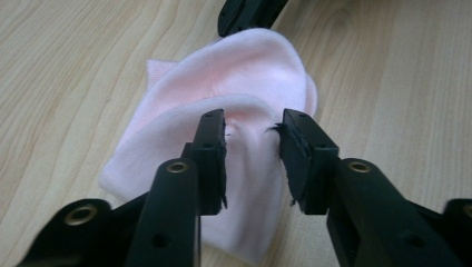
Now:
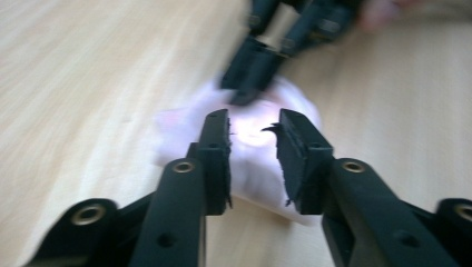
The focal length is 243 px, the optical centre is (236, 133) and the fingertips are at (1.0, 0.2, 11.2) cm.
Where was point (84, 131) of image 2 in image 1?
[60, 112]
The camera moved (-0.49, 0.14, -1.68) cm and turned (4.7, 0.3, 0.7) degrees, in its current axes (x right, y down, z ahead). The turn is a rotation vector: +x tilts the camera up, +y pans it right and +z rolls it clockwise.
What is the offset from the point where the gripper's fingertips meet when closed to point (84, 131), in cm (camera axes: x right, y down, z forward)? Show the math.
Match in image 1: (60, 112)
Lens distortion: small
Without the rotation = (60, 112) rotated by (-4.7, -0.3, -0.7) degrees = (59, 134)
Shift in x = 59 - 84 = -25 px
Pixels from centre = 59 - 236 = -177 px
Depth = (focal length * move right - pixels from centre * move ahead) / shift = (243 * (-0.49) - (-177) * (-1.68)) / (-25) = (-119.07 - 297.36) / (-25) = -416.43 / (-25) = 16.7 cm
Right of the camera = (x - centre x) * depth / focal length = (84 - 236) * 16.7 / 243 = -10.4 cm
Down from the camera = (y - centre y) * depth / focal length = (131 - 133) * 16.7 / 243 = -0.1 cm
From the fingertips = (right, down, depth) - fingertips = (-10.4, -0.1, 16.7) - (1.0, 0.2, 11.2) = (-11.4, -0.3, 5.5) cm
If I closed now, would that point be between the fingertips? no
